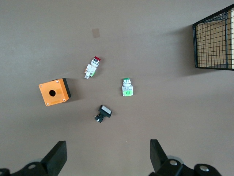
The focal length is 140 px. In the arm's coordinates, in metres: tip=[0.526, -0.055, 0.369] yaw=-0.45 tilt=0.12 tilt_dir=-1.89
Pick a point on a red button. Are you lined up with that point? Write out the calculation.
Red button: at (91, 67)
Going straight down, the gripper lands at: (113, 85)
Error right in the picture ≈ -0.072 m
Error up in the picture ≈ 0.073 m
Picture right, in the arm's axes = (cos(yaw), sin(yaw)) = (cos(-0.45), sin(-0.45)) = (0.900, -0.435)
Picture up, in the arm's axes = (-sin(yaw), cos(yaw)) = (0.435, 0.900)
Move = error right × picture right + error up × picture up = -0.072 × (0.900, -0.435) + 0.073 × (0.435, 0.900) = (-0.033, 0.097) m
Target = tip + move = (0.526, -0.055) + (-0.033, 0.097) = (0.493, 0.042) m
Length of the move = √((-0.033)² + 0.097²) = 0.102 m
Lined up (within 0.02 m)? 0.102 ≥ 0.02, so no
